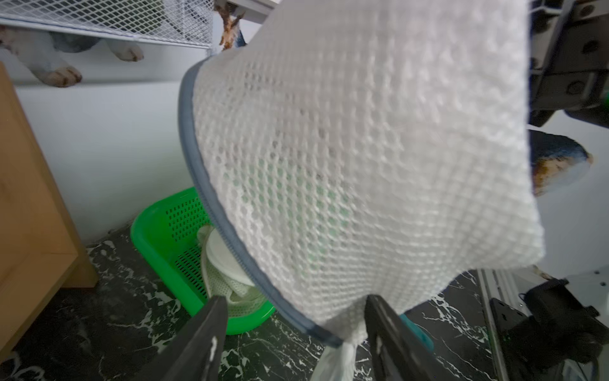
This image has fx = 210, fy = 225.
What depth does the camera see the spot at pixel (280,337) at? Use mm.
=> 338 mm.
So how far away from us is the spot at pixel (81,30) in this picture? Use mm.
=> 200 mm.
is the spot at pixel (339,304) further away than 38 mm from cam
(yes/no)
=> Yes.
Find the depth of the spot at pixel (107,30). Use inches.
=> 8.5 in.
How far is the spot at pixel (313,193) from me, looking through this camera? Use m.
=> 0.073 m.
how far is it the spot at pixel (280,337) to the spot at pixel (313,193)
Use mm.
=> 348 mm.
